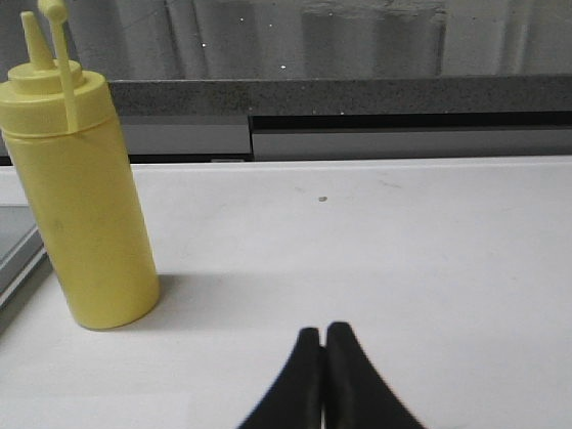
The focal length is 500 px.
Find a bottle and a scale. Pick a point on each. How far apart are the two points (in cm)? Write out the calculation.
Bottle: pixel (88, 197), depth ≈ 29.3 cm
Scale: pixel (15, 258), depth ≈ 36.7 cm
Gap in the image plane ≈ 9.5 cm
Depth gap = 36.7 - 29.3 = 7.4 cm
Total distance = sqrt(gap in the image plane^2 + depth gap^2) = sqrt(9.5^2 + 7.4^2) = 12.0 cm
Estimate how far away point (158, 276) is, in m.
0.401
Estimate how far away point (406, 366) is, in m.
0.318
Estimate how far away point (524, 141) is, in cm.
58.1
